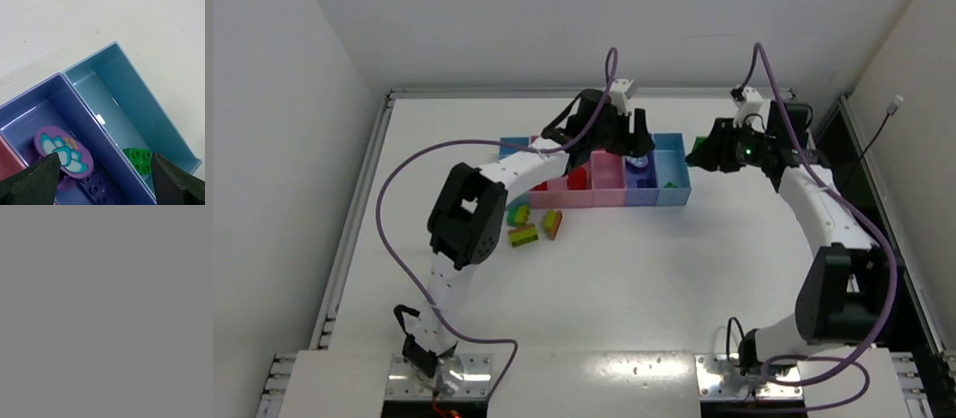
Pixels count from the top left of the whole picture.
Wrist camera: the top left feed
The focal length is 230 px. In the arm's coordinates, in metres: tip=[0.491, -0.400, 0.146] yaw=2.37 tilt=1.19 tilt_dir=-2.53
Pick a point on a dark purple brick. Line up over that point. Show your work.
Dark purple brick: pixel (104, 193)
Going straight down, the gripper lands at: (77, 169)
Error right in the image ≈ 0.047 m
Error up in the image ≈ -0.021 m
Image right, in the arm's axes = (cos(yaw), sin(yaw)) = (cos(2.37), sin(2.37)) = (-0.717, 0.697)
Image up, in the arm's axes = (-sin(yaw), cos(yaw)) = (-0.697, -0.717)
Move = error right * image right + error up * image up = 0.047 * (-0.717, 0.697) + (-0.021) * (-0.697, -0.717) = (-0.019, 0.048) m
Goal = tip + move = (0.491, -0.400) + (-0.019, 0.048) = (0.472, -0.352) m
Distance to move = sqrt((-0.019)^2 + 0.048^2) = 0.052 m
Already lined up (within 0.02 m)? 0.052 >= 0.02, so no
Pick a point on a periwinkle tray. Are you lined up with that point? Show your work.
Periwinkle tray: pixel (23, 110)
Going straight down, the gripper lands at: (77, 169)
Error right in the image ≈ -0.050 m
Error up in the image ≈ 0.066 m
Image right, in the arm's axes = (cos(yaw), sin(yaw)) = (cos(2.37), sin(2.37)) = (-0.717, 0.697)
Image up, in the arm's axes = (-sin(yaw), cos(yaw)) = (-0.697, -0.717)
Move = error right * image right + error up * image up = -0.050 * (-0.717, 0.697) + 0.066 * (-0.697, -0.717) = (-0.010, -0.082) m
Goal = tip + move = (0.491, -0.400) + (-0.010, -0.082) = (0.481, -0.482) m
Distance to move = sqrt((-0.010)^2 + (-0.082)^2) = 0.083 m
Lined up (within 0.02 m)? 0.083 >= 0.02, so no
